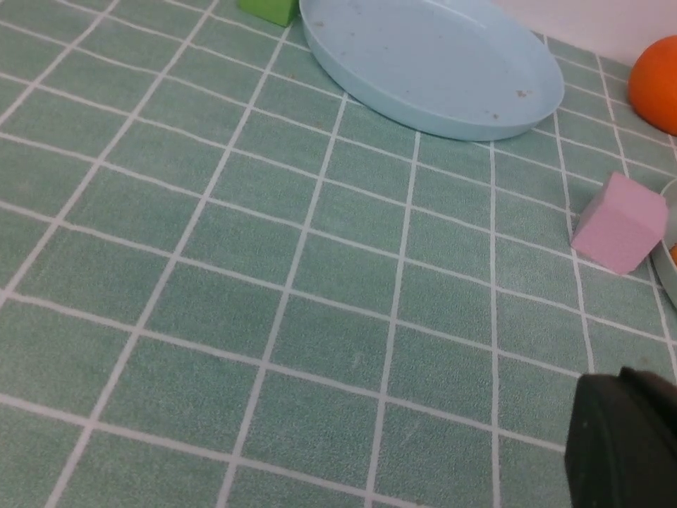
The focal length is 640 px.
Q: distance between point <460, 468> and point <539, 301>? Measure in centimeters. Around 12 centimetres
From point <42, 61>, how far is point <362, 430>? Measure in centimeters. Around 25 centimetres
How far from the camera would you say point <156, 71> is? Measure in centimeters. Around 37 centimetres
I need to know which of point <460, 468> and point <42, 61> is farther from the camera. Point <42, 61>
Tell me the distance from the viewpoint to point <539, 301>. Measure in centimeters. Around 32 centimetres
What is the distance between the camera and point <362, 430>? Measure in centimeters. Around 24 centimetres
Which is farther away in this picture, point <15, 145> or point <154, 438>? Point <15, 145>
